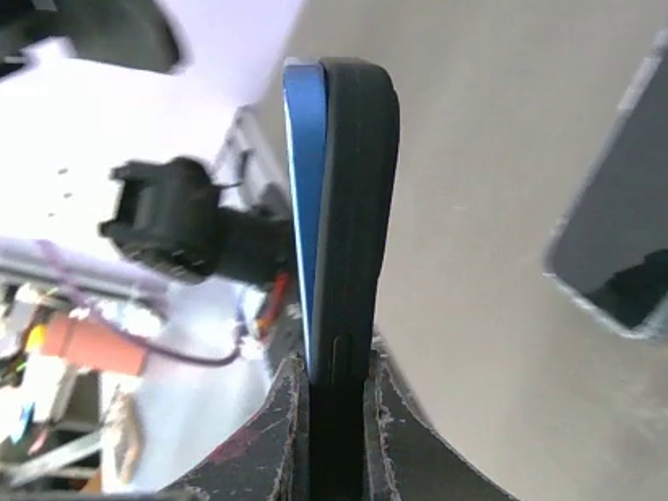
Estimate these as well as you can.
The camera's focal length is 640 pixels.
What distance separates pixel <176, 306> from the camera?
34.0 inches
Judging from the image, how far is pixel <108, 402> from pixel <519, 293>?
35.9 inches
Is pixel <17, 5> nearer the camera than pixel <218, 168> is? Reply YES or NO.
YES
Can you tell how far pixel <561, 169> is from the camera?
12.5 inches
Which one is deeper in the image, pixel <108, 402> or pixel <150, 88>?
pixel <108, 402>
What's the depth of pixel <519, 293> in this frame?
12.6 inches
